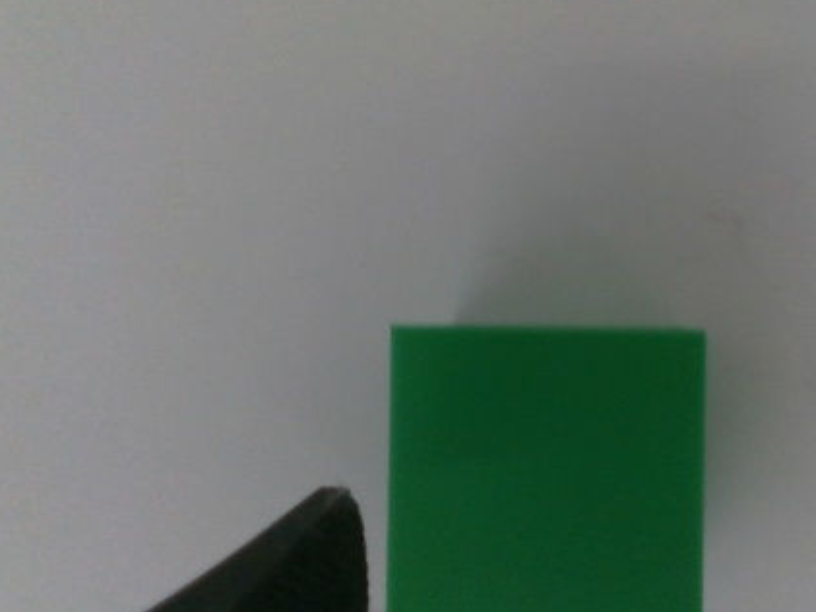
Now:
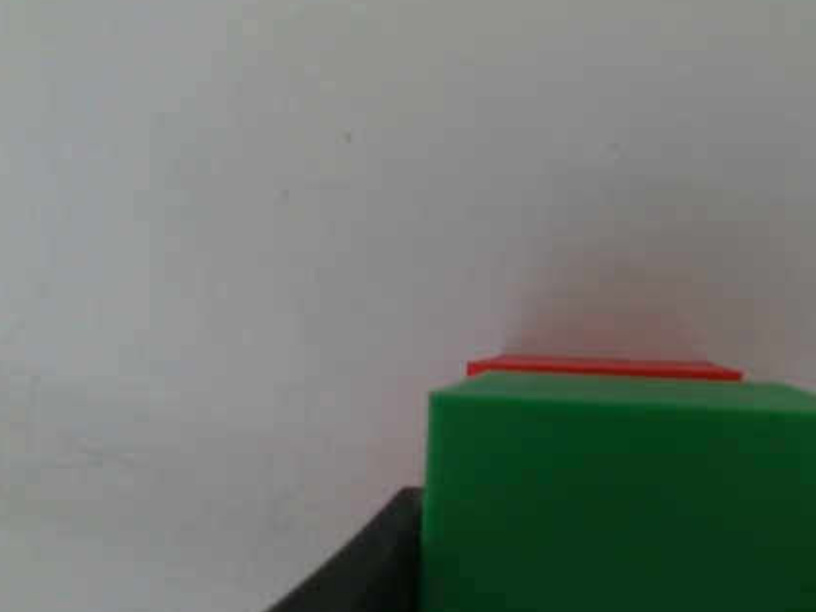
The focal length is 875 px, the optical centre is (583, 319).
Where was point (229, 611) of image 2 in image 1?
out of view
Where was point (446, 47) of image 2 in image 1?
out of view
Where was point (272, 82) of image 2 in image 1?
out of view
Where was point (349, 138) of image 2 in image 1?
out of view
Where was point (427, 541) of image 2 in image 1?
on the gripper
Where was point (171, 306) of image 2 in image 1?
out of view
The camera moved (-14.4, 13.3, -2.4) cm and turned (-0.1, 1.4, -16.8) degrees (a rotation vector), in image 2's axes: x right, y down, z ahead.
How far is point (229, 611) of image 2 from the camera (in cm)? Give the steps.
In image 1: out of view, so can't triangulate
Depth ≈ 21.1 cm
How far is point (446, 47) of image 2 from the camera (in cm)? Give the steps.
In image 1: out of view, so can't triangulate
Depth ≈ 20.6 cm
